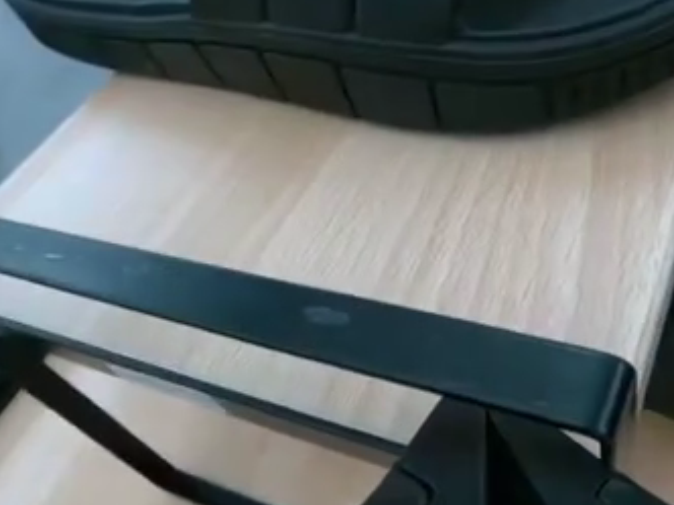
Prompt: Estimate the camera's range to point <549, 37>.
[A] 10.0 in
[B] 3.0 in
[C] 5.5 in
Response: [C] 5.5 in

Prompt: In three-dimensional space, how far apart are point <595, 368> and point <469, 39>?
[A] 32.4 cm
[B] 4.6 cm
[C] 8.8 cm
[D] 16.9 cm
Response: [C] 8.8 cm

